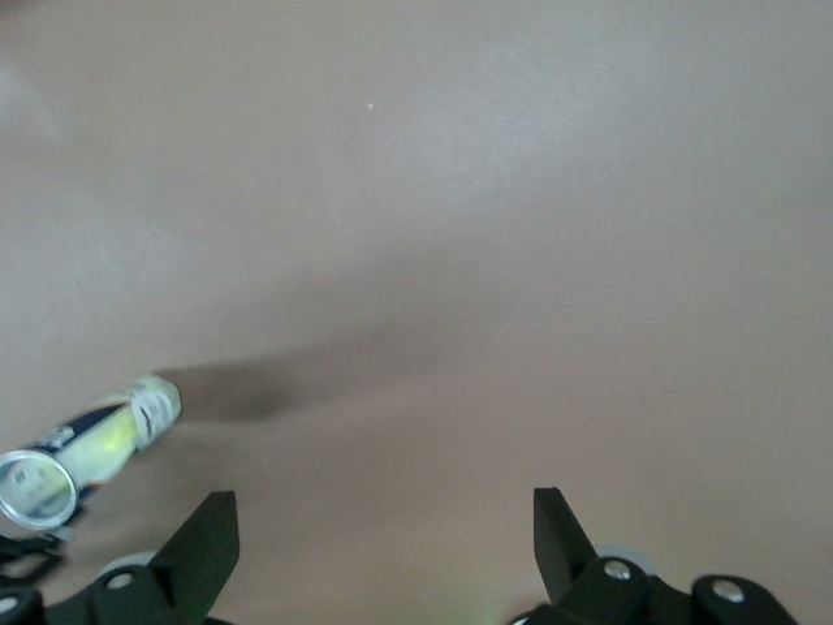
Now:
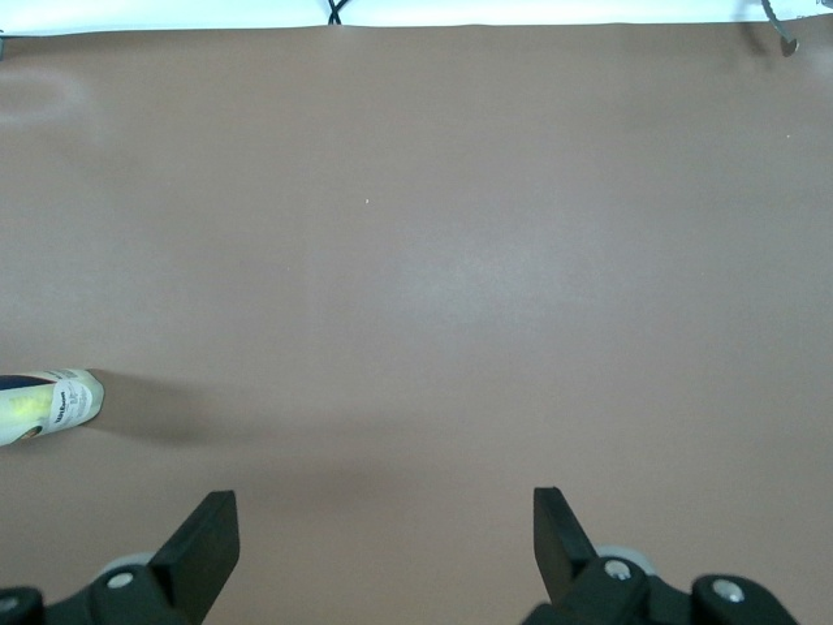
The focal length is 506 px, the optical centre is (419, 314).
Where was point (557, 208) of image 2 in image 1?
[597, 43]
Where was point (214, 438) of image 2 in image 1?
[298, 402]
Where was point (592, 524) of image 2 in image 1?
[700, 382]
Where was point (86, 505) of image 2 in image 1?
[207, 490]
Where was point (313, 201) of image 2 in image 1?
[310, 125]
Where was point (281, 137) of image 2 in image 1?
[248, 59]
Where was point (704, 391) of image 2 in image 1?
[809, 212]
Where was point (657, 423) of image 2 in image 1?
[757, 263]
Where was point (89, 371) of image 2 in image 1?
[156, 374]
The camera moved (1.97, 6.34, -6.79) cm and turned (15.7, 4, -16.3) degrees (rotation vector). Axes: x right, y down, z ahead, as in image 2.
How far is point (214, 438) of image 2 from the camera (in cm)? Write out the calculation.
Match in image 1: (298, 402)
Lens distortion: small
Without the rotation = (298, 402) rotated by (-15.7, -4, 16.3) degrees = (206, 509)
Shift in y = 509 - 438 = 71 px
Pixels from centre = 509 - 314 = 195 px
Depth = (focal length * move down - pixels from centre * move ahead) / shift = (506 * 6.34 - 195 * (-6.79)) / 71 = (3208.04 - (-1324.05)) / 71 = 4532.09 / 71 = 63.8 cm
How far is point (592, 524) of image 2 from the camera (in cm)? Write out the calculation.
Match in image 1: (700, 382)
Lens distortion: small
Without the rotation = (700, 382) rotated by (-15.7, -4, 16.3) degrees = (629, 605)
Shift in y = 605 - 524 = 81 px
Pixels from centre = 605 - 314 = 291 px
Depth = (focal length * move down - pixels from centre * move ahead) / shift = (506 * 6.34 - 291 * (-6.79)) / 81 = (3208.04 - (-1975.89)) / 81 = 5183.93 / 81 = 64.0 cm
